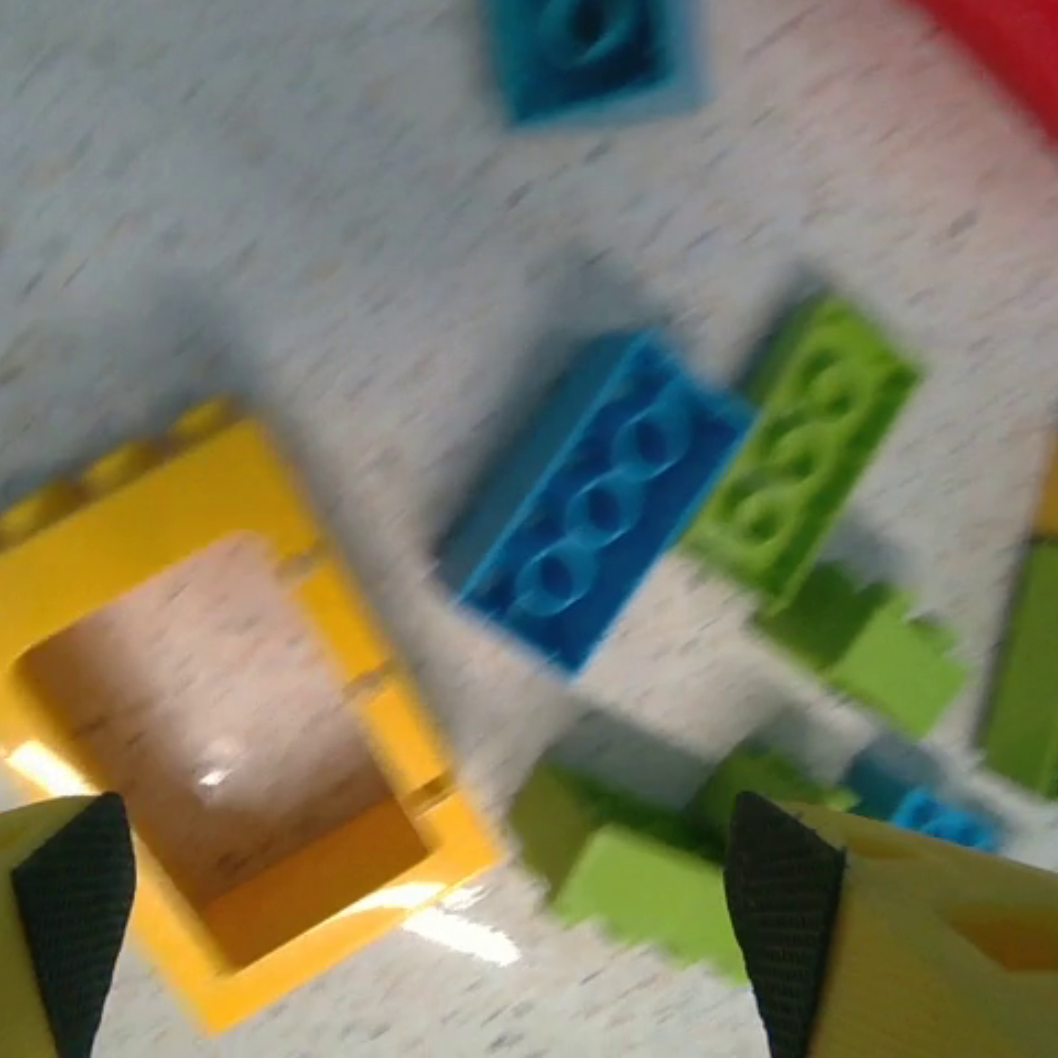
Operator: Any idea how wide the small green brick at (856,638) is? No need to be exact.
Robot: 1 inch.
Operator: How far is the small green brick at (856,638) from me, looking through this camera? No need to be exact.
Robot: 7 inches.
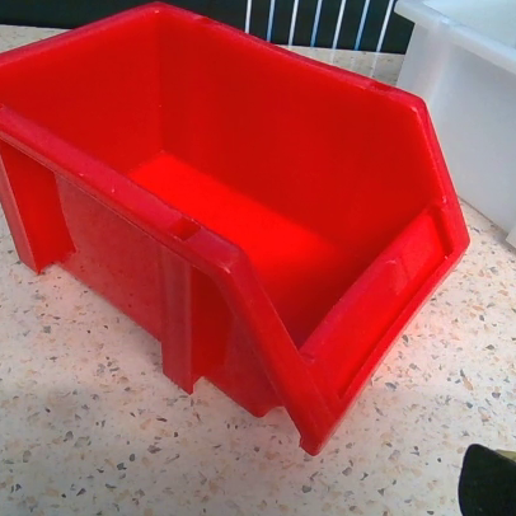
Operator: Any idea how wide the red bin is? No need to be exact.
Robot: 5 inches.
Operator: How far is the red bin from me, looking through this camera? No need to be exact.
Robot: 10 inches.
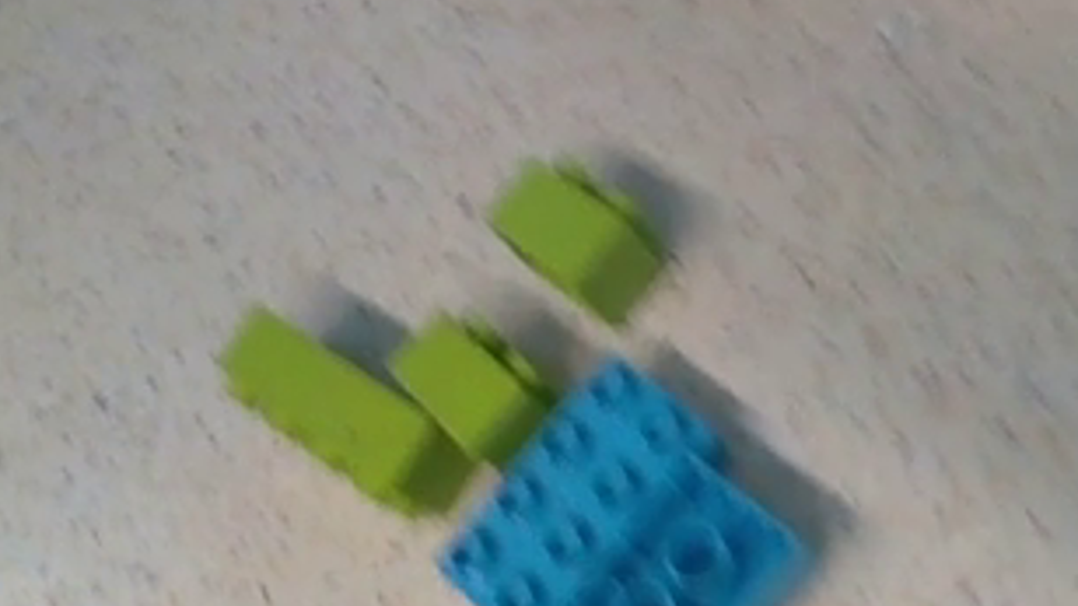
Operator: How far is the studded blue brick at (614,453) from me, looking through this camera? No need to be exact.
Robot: 12 inches.
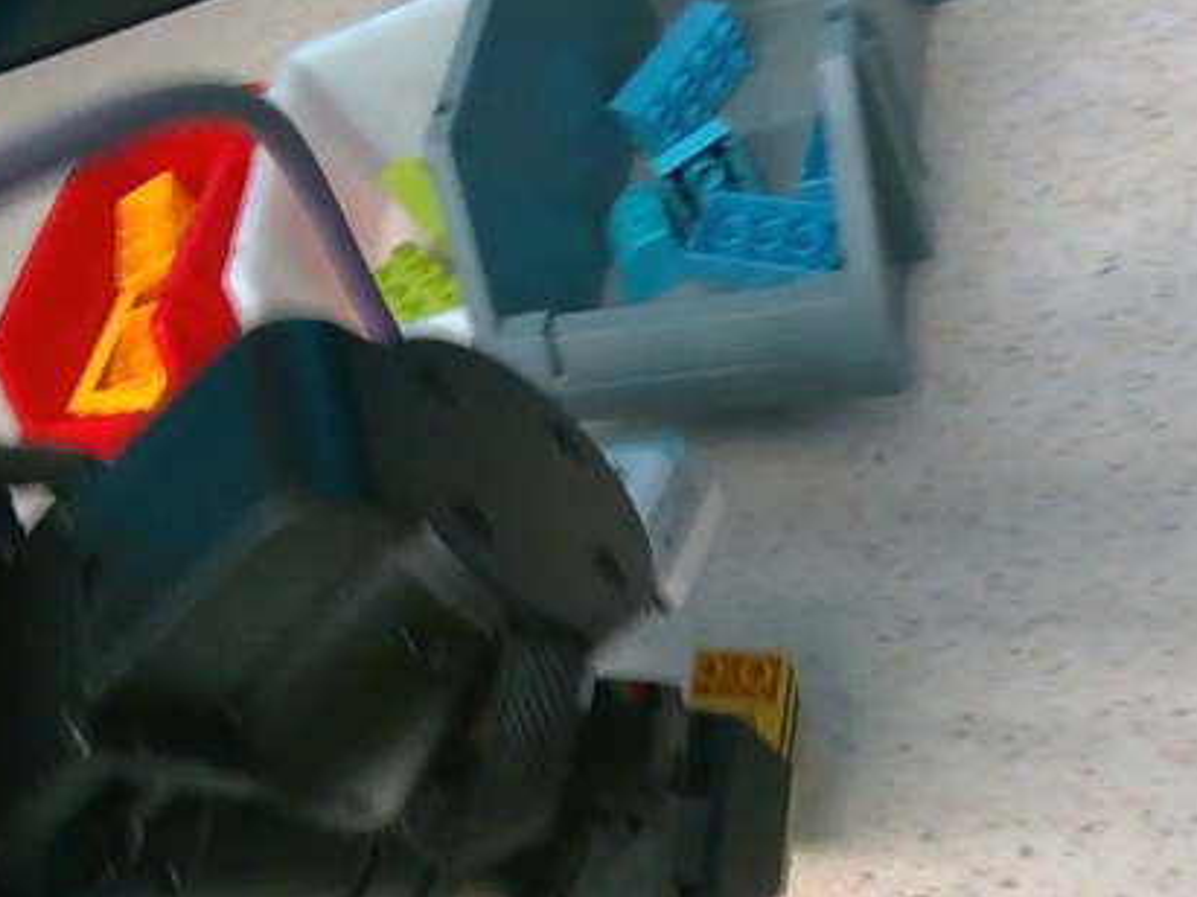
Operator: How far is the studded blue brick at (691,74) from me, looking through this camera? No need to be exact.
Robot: 19 inches.
